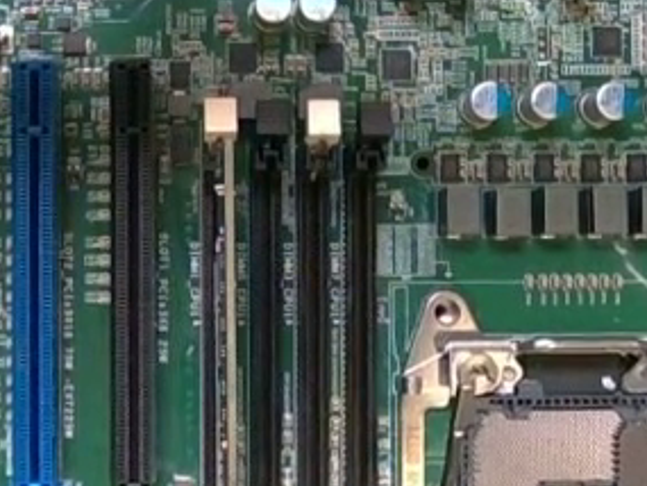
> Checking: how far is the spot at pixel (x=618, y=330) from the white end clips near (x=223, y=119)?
~99 mm
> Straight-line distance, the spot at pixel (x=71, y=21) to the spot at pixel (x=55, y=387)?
~79 mm
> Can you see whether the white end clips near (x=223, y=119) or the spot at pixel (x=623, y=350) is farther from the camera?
the spot at pixel (x=623, y=350)
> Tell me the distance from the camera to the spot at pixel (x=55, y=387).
~182 mm
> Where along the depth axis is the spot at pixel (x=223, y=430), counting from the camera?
~190 mm
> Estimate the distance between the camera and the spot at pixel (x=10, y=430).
~184 mm
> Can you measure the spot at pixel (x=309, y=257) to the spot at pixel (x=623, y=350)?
~70 mm
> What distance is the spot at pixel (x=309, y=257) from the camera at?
~195 mm
